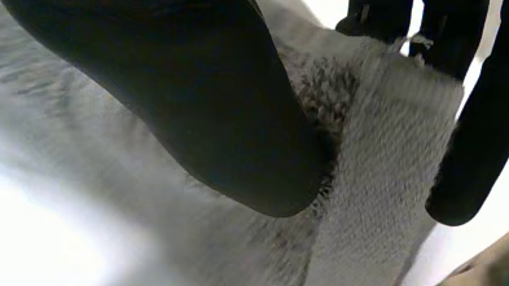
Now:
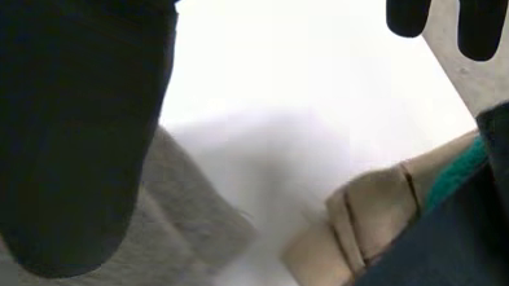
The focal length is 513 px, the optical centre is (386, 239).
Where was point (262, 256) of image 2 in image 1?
out of view
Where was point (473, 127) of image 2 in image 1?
out of view
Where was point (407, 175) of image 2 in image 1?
[488, 272]
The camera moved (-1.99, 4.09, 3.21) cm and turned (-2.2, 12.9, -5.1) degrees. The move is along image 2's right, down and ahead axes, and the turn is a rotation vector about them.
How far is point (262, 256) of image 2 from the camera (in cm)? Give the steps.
Match in image 1: out of view, so can't triangulate
Estimated depth ≈ 22.6 cm
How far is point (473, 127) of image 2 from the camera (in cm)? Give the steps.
Match in image 1: out of view, so can't triangulate
Estimated depth ≈ 58.9 cm
